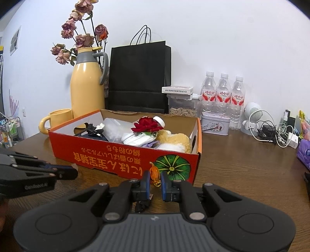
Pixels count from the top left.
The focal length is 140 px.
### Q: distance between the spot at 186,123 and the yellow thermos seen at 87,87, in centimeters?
37

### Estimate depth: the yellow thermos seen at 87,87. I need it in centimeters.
46

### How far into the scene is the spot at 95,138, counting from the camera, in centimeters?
31

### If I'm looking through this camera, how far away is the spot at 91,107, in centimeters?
49

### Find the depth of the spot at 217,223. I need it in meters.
0.05

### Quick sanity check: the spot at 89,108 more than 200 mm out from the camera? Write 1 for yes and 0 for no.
1

